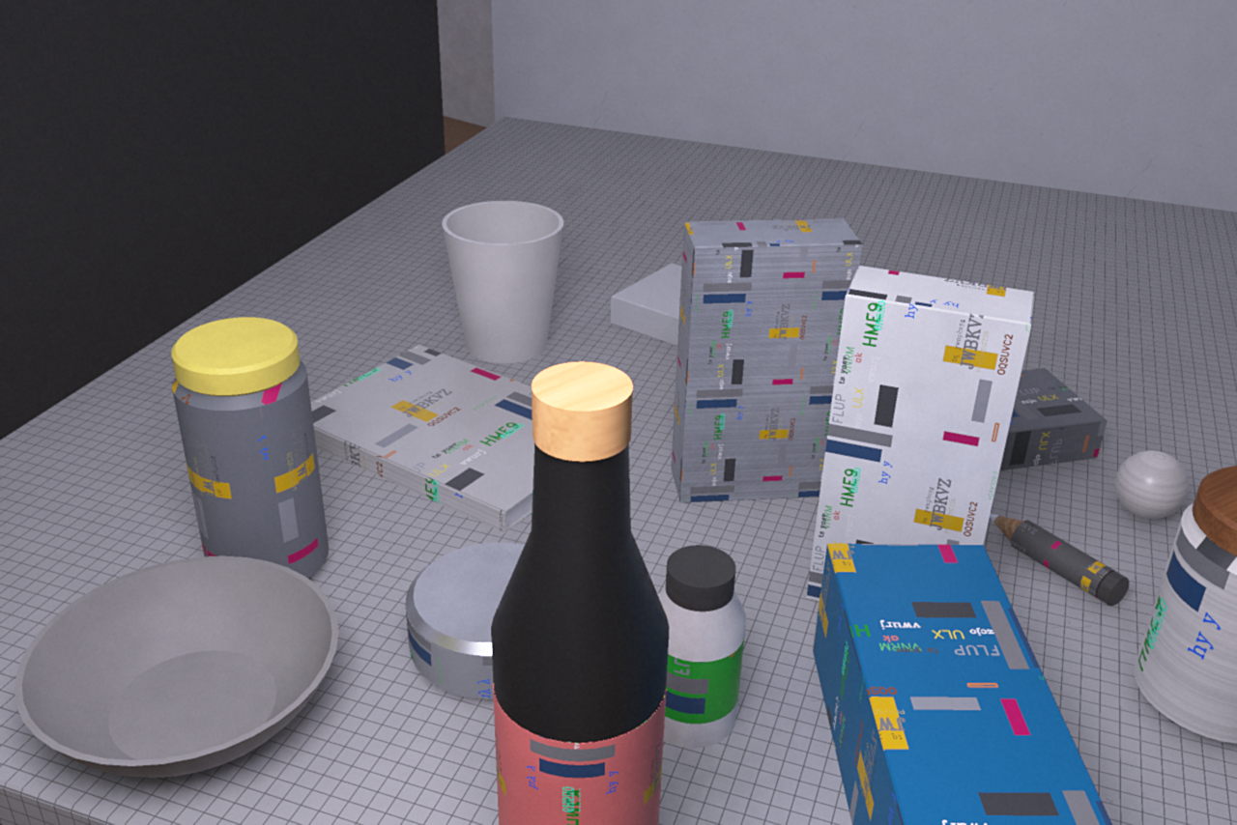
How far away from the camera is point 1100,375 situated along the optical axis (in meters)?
0.86

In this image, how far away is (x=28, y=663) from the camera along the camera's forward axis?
52.4cm

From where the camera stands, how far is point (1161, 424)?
80.0cm

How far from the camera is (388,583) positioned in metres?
0.64

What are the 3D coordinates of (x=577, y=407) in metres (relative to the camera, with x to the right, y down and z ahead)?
(-0.012, -0.002, 0.343)

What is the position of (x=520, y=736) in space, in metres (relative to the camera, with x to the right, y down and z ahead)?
(-0.032, 0.107, 0.394)

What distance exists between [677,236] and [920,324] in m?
0.55

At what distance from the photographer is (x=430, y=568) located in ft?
1.94

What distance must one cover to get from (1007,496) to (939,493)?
166 millimetres

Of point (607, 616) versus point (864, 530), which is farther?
point (864, 530)

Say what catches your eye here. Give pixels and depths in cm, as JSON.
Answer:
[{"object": "marker", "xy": [1064, 559], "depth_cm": 64.4}, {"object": "bottle", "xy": [702, 646], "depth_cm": 50.9}]

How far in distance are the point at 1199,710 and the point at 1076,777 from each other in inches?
5.41

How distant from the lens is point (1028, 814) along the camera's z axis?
0.42 meters

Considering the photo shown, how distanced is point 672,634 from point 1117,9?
2.881 feet

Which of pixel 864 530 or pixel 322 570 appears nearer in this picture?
pixel 864 530

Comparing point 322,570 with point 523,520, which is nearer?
point 322,570

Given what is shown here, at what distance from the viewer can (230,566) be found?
23.23 inches

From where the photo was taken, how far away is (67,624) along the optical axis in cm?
55.2
